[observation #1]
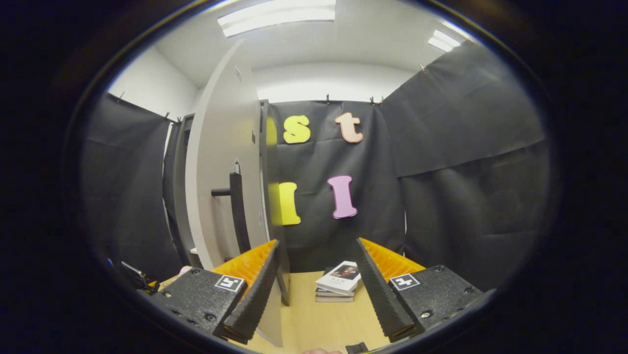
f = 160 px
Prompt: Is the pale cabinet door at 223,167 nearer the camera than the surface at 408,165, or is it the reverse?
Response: pale cabinet door at 223,167

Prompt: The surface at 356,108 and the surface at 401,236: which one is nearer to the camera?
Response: surface at 401,236

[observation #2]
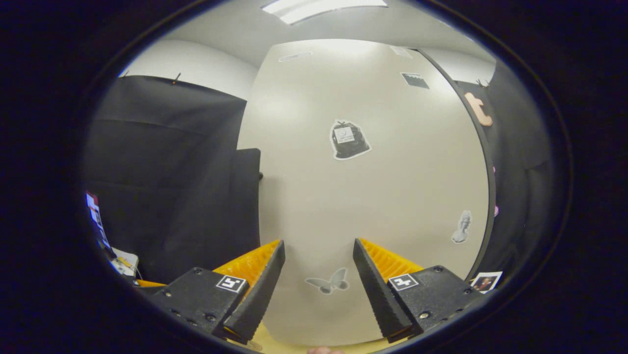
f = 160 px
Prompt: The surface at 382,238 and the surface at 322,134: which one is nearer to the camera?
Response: surface at 382,238

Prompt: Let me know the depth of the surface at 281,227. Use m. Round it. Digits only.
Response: 0.15

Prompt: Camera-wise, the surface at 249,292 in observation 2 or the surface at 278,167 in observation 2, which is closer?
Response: surface at 249,292 in observation 2

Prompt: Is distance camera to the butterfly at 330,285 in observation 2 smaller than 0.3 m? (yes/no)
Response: Yes.

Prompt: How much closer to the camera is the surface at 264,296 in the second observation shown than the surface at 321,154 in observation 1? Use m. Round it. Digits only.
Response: 0.98

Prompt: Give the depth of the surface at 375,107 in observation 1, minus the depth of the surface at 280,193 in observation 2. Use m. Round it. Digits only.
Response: 0.95

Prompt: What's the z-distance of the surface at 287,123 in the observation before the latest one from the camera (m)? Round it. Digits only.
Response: 1.08

